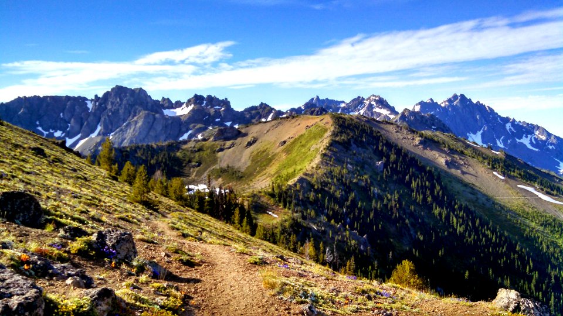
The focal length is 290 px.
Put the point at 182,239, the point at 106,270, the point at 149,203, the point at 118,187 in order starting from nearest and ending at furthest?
the point at 106,270, the point at 182,239, the point at 149,203, the point at 118,187

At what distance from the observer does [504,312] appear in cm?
1820

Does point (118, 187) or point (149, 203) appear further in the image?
point (118, 187)

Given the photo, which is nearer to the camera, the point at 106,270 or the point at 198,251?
the point at 106,270

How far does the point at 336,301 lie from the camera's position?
17.6 m

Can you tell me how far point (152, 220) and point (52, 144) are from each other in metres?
63.0

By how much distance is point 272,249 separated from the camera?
5341 centimetres

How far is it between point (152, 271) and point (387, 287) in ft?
59.7

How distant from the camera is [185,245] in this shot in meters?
26.1

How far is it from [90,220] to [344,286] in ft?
71.0

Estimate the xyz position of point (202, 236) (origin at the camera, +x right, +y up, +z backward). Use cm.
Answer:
(-931, -918, -3431)

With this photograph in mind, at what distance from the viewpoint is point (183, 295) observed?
1441 cm

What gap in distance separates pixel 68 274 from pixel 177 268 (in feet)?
24.0

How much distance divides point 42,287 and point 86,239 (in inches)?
278

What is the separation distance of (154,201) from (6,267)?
47033 mm

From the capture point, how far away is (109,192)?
48.4 metres

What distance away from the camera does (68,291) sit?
36.9 ft

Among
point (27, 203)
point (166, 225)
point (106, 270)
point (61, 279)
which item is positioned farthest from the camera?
point (166, 225)

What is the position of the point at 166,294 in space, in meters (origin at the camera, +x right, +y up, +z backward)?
(-5.56, -6.64, -14.19)

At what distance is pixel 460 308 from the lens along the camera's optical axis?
1858 cm

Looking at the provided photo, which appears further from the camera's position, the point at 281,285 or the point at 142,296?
the point at 281,285

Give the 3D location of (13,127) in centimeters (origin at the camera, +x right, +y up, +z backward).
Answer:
(-6876, 776, -7519)

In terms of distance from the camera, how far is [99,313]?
33.2 ft
